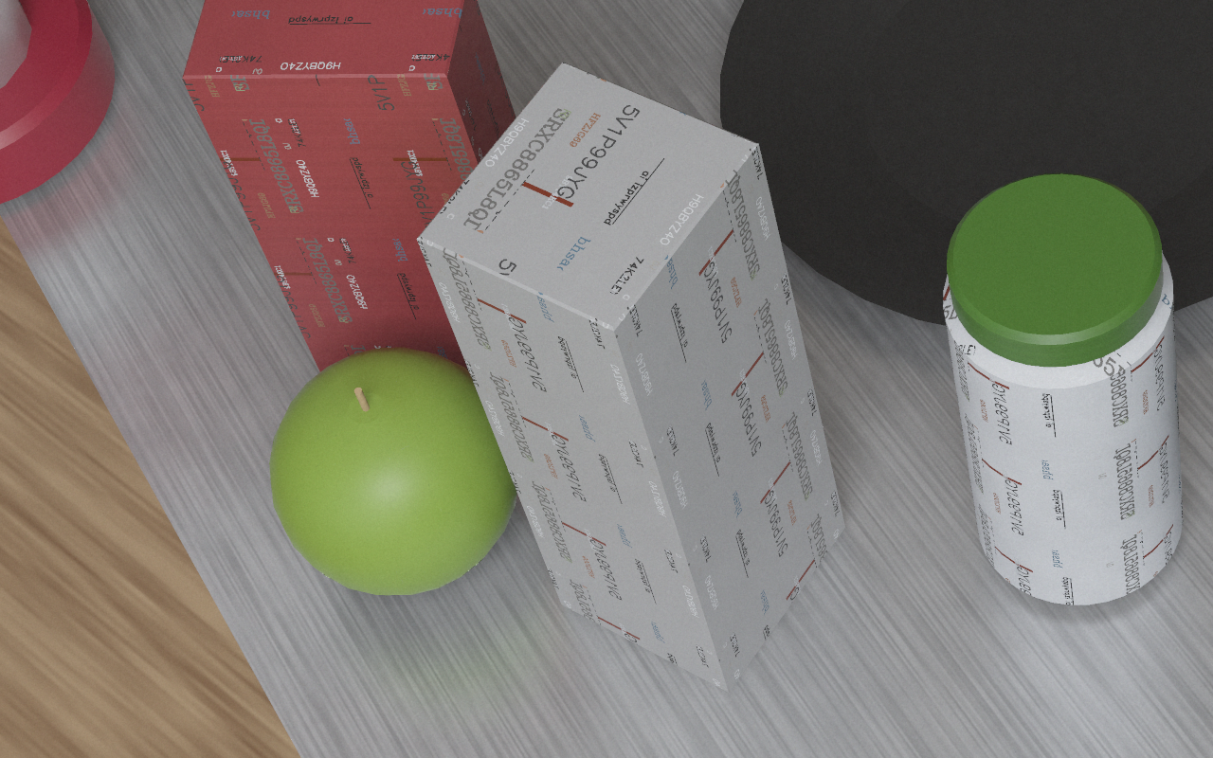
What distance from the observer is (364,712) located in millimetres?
950

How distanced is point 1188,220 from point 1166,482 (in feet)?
0.457

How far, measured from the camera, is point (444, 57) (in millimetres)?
869

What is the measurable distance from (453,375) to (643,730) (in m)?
0.131

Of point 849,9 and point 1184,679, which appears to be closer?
point 1184,679

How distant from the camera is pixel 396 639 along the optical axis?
0.964 meters

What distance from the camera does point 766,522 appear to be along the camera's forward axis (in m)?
0.899

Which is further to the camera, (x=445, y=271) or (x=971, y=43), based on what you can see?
(x=971, y=43)

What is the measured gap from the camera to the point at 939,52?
3.471 feet

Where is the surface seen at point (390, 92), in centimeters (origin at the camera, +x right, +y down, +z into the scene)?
(-6.5, -8.7, 87.5)

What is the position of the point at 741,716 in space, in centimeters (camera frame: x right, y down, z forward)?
(4.3, 10.8, 92.4)

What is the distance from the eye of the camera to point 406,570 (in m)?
0.930

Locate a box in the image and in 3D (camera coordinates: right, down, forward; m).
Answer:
(350, 151), at (-0.080, -0.071, 0.903)

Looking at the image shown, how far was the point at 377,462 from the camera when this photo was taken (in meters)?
0.916

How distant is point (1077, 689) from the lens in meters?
0.907

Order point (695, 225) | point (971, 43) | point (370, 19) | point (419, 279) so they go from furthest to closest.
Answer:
point (971, 43)
point (419, 279)
point (370, 19)
point (695, 225)

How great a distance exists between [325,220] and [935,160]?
0.230 meters

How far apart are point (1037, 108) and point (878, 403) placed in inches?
5.25
